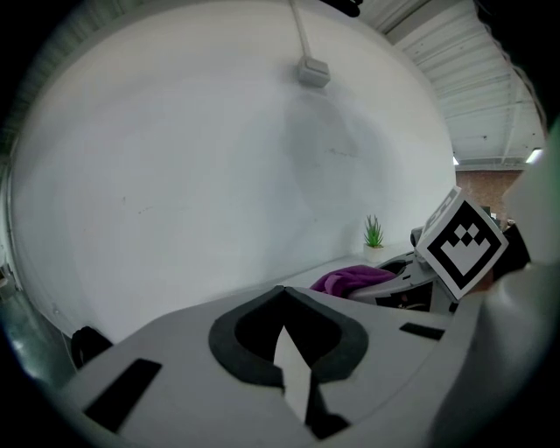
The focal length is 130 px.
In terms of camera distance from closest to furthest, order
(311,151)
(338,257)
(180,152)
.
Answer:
(180,152) < (311,151) < (338,257)

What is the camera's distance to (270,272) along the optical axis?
12.93 inches

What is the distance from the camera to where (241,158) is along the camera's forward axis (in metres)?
0.277

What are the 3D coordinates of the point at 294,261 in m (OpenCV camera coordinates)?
(0.034, 0.102, 0.343)

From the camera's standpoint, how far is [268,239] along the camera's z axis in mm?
318

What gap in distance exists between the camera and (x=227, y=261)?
298mm

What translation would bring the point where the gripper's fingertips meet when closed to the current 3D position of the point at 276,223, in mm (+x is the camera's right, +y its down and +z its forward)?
(-22, -52, 208)

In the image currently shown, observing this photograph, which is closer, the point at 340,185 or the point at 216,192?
the point at 216,192

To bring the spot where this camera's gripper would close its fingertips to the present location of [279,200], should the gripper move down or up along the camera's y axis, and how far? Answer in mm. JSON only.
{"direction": "up", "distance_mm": 107}

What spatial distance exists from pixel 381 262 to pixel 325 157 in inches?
13.48

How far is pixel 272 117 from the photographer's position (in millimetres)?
279

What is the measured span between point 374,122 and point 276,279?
25.10 inches

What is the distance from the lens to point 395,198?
0.432 metres

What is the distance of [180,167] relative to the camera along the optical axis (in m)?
0.243

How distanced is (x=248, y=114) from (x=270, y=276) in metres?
0.412

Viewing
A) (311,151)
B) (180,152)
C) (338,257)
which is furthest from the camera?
(338,257)

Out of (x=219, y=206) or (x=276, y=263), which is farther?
(x=276, y=263)

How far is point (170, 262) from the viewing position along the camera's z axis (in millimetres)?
261

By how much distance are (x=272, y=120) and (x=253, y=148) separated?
9.3cm

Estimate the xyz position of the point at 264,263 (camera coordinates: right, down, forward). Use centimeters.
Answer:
(-4.3, 10.3, 32.3)

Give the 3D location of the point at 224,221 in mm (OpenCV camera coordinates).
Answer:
(-130, -3, 286)

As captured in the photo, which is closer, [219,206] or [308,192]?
[219,206]

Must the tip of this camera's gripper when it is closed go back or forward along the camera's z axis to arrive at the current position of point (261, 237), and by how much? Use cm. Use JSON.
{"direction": "forward", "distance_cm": 20.3}

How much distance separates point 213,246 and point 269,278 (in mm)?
164

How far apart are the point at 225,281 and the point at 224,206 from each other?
0.612 feet

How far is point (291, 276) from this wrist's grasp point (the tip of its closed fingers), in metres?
0.235

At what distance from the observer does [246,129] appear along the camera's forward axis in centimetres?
26.8
